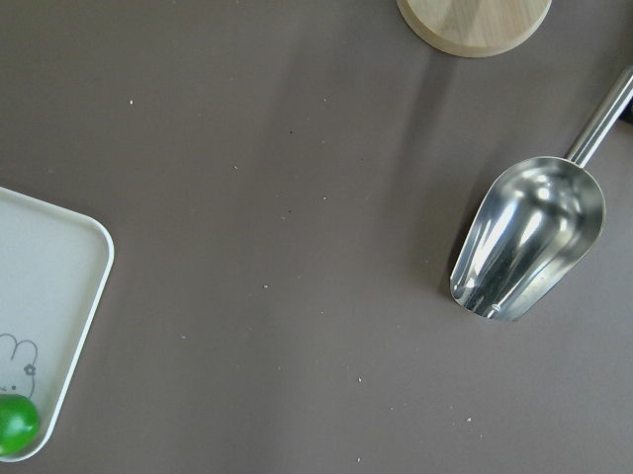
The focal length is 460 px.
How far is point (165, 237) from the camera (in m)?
0.41
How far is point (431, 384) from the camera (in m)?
0.41
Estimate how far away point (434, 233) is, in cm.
41.6
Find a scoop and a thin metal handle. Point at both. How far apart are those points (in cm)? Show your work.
Scoop: pixel (539, 219), depth ~ 39.4 cm
Thin metal handle: pixel (607, 113), depth ~ 36.6 cm
Gap across the image ~ 9.4 cm
Depth gap = 39.4 - 36.6 = 2.8 cm
Total distance = sqrt(gap across the image**2 + depth gap**2) = sqrt(9.4**2 + 2.8**2) = 9.8 cm
